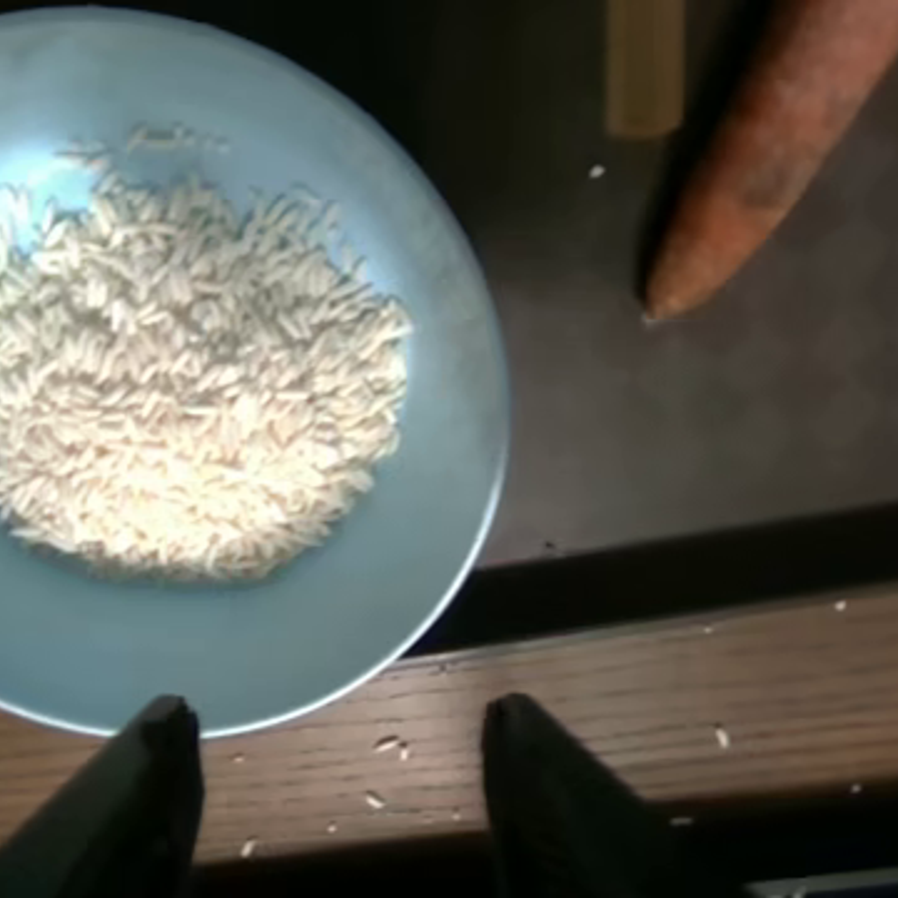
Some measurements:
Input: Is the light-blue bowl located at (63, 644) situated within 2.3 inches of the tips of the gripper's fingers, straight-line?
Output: Nope
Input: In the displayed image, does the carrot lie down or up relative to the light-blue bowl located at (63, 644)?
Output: Up
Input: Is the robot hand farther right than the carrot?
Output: Nope
